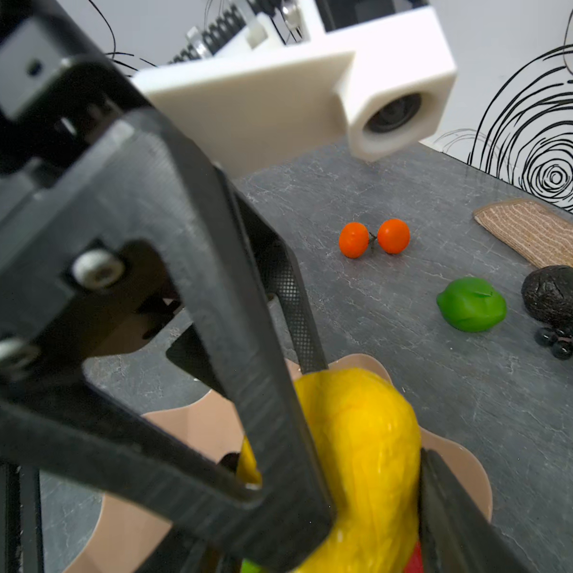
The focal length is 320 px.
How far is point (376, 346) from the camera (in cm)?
33.9
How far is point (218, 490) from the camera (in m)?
0.06
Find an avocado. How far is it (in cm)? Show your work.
Position in the image: (561, 294)
Edges: (554, 265), (569, 326)
Size in the image = sqrt((569 - 554)^2 + (326 - 265)^2) = 63 px
Real size: about 6.1 cm
Distance from the camera = focal length * real size / size in the image = 320 * 6.1 / 63 = 31.0 cm
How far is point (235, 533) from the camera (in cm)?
6.1
